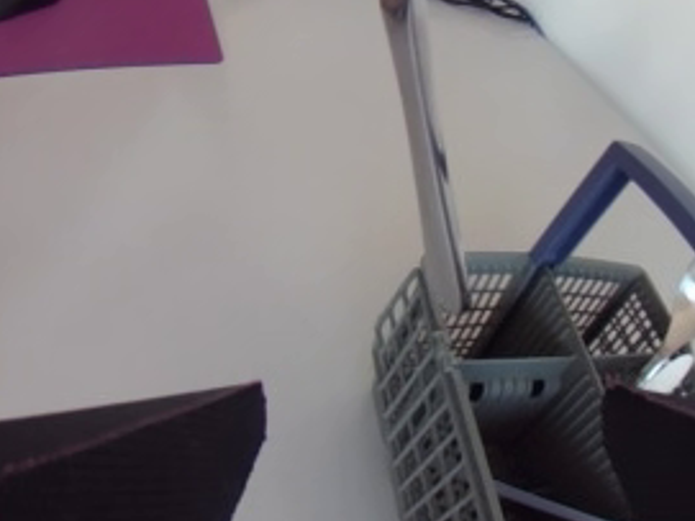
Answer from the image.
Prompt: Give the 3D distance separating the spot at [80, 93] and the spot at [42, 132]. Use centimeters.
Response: around 7 centimeters

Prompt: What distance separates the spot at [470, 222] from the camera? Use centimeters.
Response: around 51 centimeters

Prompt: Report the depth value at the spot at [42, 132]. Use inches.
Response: around 18 inches

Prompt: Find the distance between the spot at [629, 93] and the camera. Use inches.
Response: around 30 inches

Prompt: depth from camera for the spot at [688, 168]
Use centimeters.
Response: around 69 centimeters

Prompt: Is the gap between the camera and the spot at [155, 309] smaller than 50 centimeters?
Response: yes

